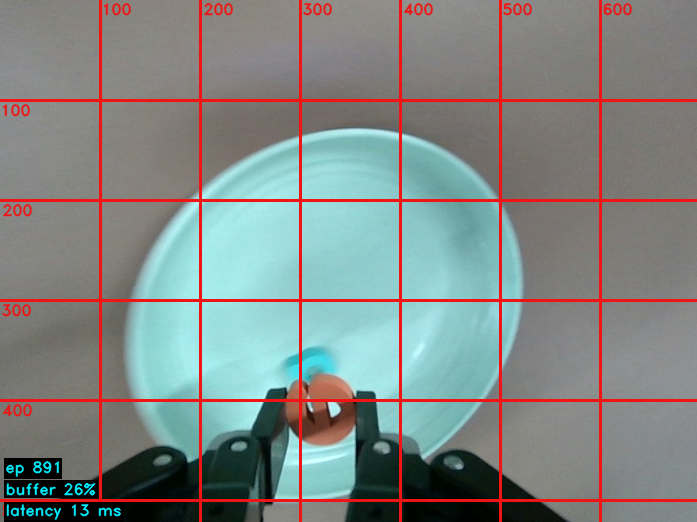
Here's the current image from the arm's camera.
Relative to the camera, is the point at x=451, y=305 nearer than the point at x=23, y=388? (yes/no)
no
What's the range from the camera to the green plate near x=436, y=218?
Roughly 0.218 meters from the viewpoint.
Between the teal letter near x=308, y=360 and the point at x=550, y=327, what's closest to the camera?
The teal letter near x=308, y=360.
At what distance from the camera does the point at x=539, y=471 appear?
Somewhere near 0.331 meters.
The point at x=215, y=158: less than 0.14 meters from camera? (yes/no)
no
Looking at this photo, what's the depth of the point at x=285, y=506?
0.260 meters.
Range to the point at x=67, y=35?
0.156 meters from the camera.
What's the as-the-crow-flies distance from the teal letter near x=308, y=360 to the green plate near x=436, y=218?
~0.099 meters
